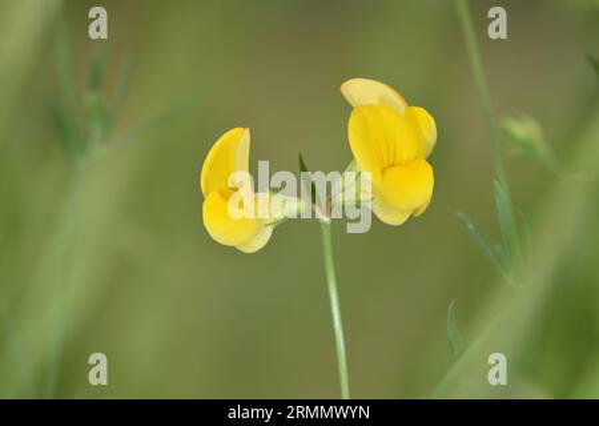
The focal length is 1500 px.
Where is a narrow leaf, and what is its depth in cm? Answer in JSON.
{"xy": [152, 125], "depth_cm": 21.5}
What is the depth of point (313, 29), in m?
0.285
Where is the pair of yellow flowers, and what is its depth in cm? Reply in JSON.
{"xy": [370, 145], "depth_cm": 16.2}
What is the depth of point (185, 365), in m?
0.236
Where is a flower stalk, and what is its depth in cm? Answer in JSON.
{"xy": [334, 308], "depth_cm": 14.8}
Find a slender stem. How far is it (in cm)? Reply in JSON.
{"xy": [64, 277], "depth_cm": 21.9}
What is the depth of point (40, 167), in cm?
25.2
